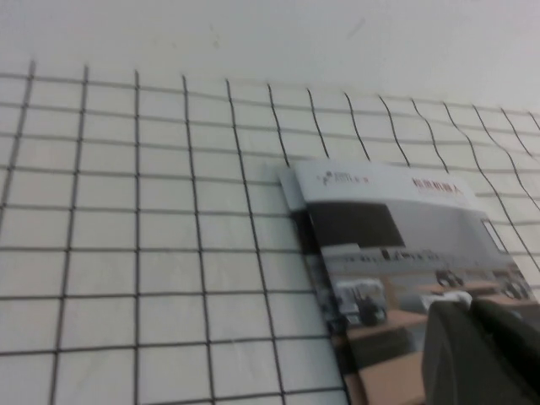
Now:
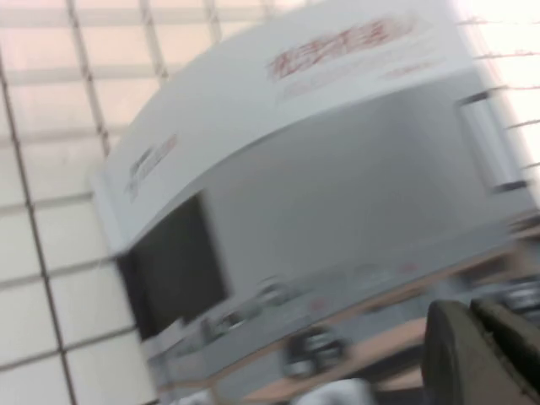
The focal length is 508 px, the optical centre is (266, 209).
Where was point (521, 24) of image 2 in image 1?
out of view
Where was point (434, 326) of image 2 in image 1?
on the gripper
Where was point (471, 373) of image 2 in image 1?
on the gripper
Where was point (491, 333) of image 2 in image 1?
on the gripper
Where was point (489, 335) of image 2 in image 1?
on the gripper
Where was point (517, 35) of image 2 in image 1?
out of view
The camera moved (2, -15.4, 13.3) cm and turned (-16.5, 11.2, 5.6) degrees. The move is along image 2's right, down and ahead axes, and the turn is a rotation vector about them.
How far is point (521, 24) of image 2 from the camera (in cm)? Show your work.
Match in image 1: out of view, so can't triangulate
Estimated depth ≈ 60.4 cm
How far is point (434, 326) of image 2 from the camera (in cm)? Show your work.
Match in image 1: it moves with the camera, so can't triangulate
Estimated depth ≈ 10.7 cm
